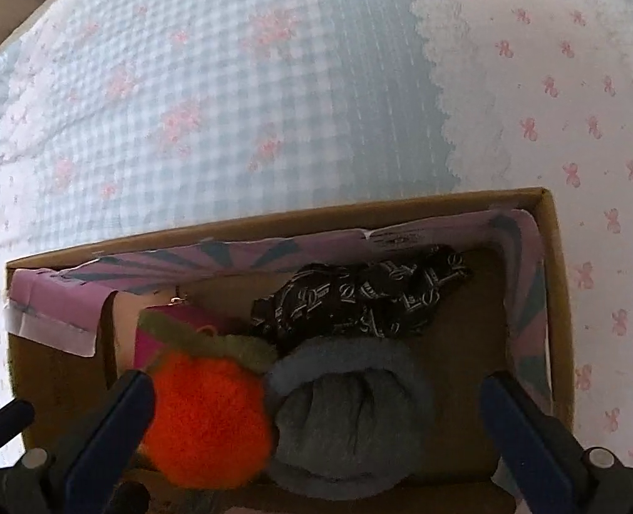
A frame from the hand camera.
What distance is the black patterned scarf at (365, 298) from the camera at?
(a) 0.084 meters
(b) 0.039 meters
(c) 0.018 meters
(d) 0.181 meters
d

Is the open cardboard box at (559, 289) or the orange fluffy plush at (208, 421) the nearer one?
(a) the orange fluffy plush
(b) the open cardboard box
b

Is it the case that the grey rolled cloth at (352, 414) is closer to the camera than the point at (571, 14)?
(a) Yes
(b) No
a

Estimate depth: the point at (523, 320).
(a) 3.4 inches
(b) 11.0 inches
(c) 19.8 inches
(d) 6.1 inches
d

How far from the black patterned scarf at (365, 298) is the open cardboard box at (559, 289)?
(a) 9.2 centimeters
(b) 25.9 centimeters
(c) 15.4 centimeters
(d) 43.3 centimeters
a

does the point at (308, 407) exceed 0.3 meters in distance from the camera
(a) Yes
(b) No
b

